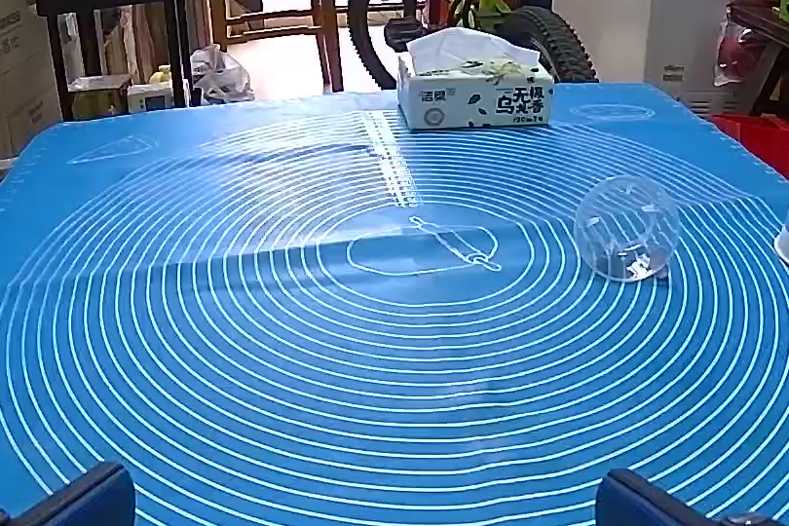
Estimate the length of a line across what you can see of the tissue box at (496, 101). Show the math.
True size ≈ 14.1 cm
Endpoints: (397, 91), (551, 107)
Size in pixels = √((551 − 397)² + (107 − 91)²) = 155 px
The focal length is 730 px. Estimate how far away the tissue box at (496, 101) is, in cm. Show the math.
Depth = focal length × true size ÷ size in pixels = 730 × 14.1 ÷ 155 = 66.4 cm
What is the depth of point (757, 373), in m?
0.340
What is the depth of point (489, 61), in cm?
61.8
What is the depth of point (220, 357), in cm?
36.8
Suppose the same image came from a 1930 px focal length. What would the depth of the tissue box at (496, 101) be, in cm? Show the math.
Depth = focal length × true size ÷ size in pixels = 1930 × 14.1 ÷ 155 = 175.6 cm
